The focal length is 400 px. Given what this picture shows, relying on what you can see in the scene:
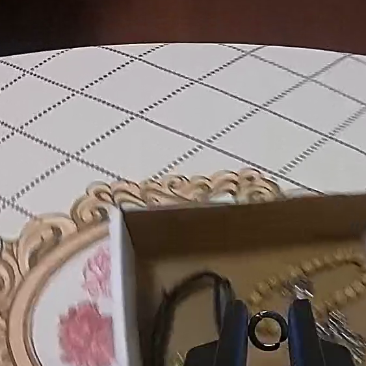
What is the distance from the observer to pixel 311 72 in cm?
35.8

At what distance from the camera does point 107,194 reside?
294mm

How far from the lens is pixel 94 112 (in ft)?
1.08

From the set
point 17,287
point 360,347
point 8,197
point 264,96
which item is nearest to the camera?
point 360,347

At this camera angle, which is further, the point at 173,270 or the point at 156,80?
the point at 156,80

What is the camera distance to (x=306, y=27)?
106.6 cm

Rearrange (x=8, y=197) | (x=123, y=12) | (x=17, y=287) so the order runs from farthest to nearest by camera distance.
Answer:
(x=123, y=12) > (x=8, y=197) > (x=17, y=287)

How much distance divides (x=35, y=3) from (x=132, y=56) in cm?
94.8

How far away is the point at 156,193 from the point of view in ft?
0.97

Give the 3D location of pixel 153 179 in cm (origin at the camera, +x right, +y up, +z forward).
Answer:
(-2.3, 0.3, 30.1)

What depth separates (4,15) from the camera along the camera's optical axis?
1.07 meters

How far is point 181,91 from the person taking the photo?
1.120 ft

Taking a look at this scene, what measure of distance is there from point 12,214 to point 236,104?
204 mm

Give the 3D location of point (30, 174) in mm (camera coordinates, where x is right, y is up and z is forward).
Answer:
(-122, 7, 302)

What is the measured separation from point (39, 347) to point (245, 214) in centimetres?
16.3

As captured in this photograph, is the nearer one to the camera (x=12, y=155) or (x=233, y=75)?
(x=12, y=155)

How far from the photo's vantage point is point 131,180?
30.0 cm

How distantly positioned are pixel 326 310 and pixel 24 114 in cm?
29.0

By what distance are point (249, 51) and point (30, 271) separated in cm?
27.3

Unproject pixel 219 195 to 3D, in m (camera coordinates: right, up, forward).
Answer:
(0.027, -0.010, 0.295)

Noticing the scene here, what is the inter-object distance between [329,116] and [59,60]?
25.8 centimetres

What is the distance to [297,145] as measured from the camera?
317 millimetres

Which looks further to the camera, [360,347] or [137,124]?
[137,124]
